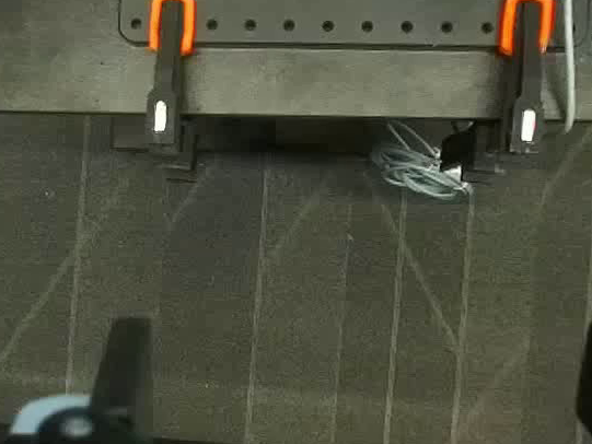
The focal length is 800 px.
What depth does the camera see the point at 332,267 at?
around 1.33 meters
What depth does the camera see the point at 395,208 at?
around 1.33 meters
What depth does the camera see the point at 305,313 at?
around 1.33 meters
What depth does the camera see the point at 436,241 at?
around 1.33 meters
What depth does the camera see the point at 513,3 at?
around 0.53 meters
